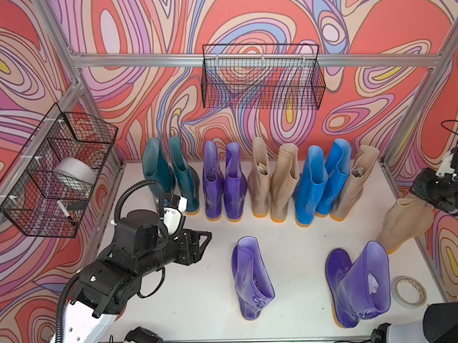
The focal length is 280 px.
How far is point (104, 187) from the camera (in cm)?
116.8
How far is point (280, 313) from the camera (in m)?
0.82
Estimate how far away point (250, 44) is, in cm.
89.8
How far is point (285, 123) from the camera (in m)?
1.13
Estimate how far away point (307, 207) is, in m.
0.93
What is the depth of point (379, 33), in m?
0.85
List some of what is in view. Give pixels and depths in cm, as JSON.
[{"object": "purple boot", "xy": [256, 289], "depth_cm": 60.6}, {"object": "white tape roll in basket", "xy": [71, 167], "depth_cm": 75.6}]
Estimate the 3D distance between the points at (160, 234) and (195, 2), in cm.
67.4
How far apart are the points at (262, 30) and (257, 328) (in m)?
0.90
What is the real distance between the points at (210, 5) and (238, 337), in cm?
96.9
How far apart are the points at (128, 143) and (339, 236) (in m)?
0.92
